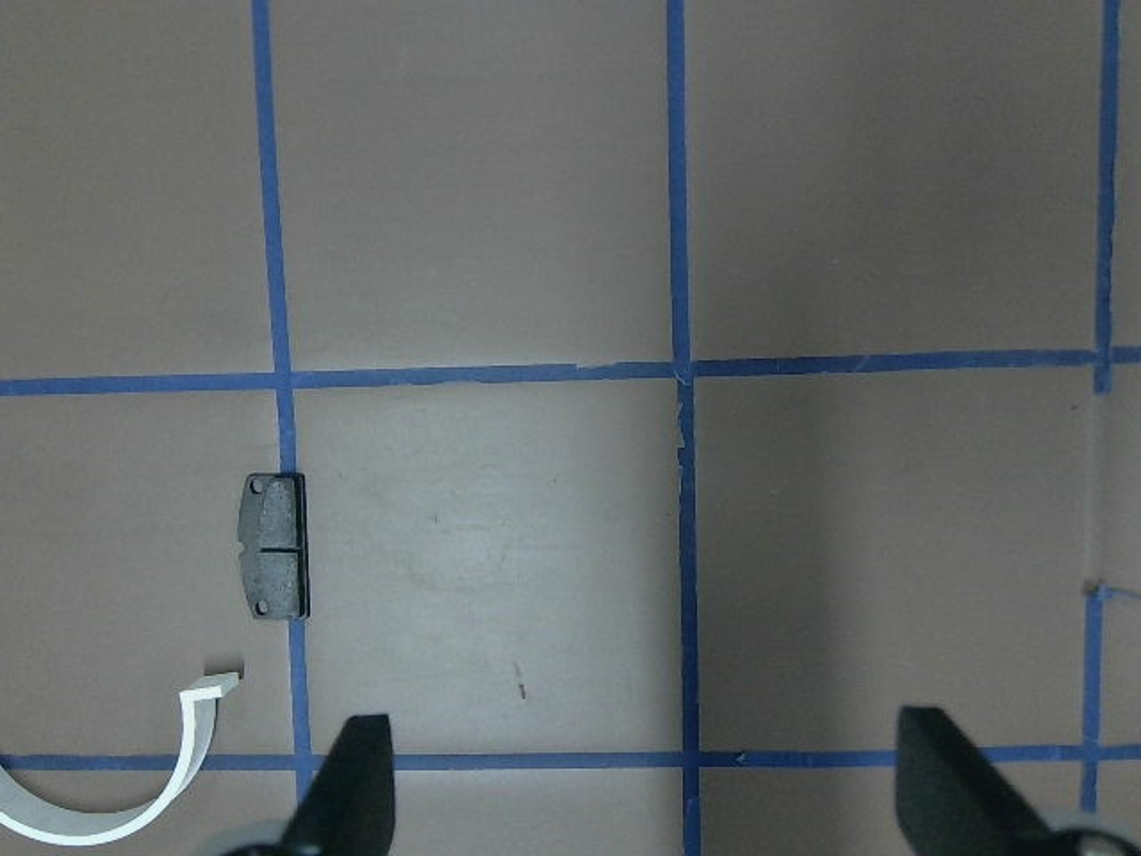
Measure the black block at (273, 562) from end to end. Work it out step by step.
Actual span ≈ 9.0 cm
Endpoints: (269, 472), (277, 620)
Span in the image = √((277 - 269)² + (620 - 472)²) = 148 px
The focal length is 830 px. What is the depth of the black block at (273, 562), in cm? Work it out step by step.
Depth = focal length · actual span / span in the image = 830 · 9.0 / 148 = 50.5 cm
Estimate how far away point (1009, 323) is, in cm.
48.0
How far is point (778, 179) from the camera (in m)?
0.479
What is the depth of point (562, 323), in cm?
49.0
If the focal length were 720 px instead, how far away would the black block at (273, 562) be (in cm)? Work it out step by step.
Depth = focal length · actual span / span in the image = 720 · 9.0 / 148 = 43.8 cm
